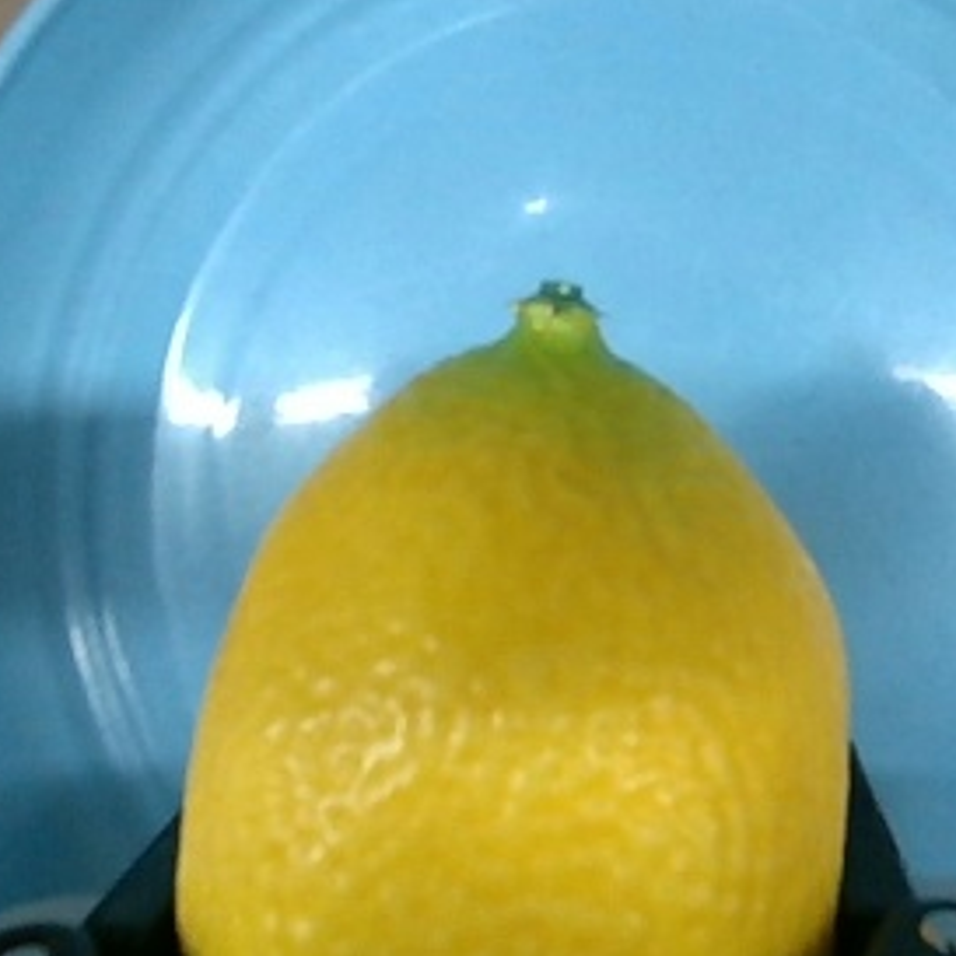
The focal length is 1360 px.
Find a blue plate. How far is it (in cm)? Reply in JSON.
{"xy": [747, 19], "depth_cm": 18.3}
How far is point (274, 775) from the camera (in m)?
0.107
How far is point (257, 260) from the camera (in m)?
0.192
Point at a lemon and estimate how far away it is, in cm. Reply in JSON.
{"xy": [506, 859], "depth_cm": 10.1}
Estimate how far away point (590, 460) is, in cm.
12.3
